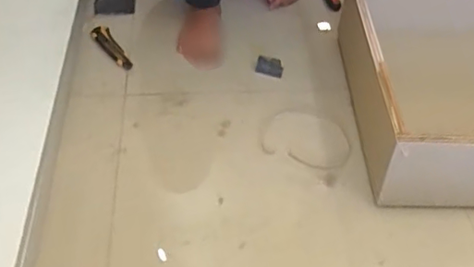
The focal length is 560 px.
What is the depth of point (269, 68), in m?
1.229
